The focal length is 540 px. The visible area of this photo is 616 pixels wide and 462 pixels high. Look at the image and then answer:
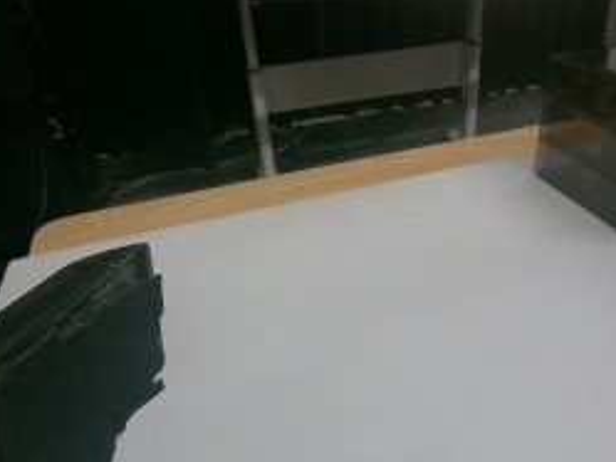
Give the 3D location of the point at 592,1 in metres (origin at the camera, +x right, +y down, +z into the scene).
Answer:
(1.287, -1.044, 2.313)

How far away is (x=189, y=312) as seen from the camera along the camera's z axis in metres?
0.34

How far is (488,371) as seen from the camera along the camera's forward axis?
0.27 m

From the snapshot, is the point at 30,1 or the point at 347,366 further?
the point at 30,1

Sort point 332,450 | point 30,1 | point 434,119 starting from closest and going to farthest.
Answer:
point 332,450 → point 30,1 → point 434,119

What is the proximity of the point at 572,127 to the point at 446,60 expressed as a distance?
1616mm

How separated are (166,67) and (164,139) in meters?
0.26

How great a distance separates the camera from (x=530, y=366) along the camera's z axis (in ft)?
0.87

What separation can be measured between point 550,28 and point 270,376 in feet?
8.35

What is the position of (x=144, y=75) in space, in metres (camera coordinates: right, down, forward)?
(-0.489, -0.473, 1.722)

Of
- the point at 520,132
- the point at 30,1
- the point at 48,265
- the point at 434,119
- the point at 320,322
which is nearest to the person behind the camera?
the point at 320,322

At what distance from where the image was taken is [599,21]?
2.37m

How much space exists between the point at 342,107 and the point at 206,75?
0.60 metres

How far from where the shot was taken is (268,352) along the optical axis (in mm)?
301

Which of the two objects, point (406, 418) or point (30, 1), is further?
point (30, 1)

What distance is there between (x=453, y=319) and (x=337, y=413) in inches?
3.63

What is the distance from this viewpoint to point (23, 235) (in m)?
1.36

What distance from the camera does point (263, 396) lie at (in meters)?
0.27

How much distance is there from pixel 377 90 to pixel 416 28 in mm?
291

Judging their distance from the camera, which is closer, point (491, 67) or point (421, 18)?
point (421, 18)

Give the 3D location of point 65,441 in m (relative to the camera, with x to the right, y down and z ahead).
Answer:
(-0.030, 0.026, 0.069)

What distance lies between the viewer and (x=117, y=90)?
5.998ft

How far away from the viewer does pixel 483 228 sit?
385 millimetres
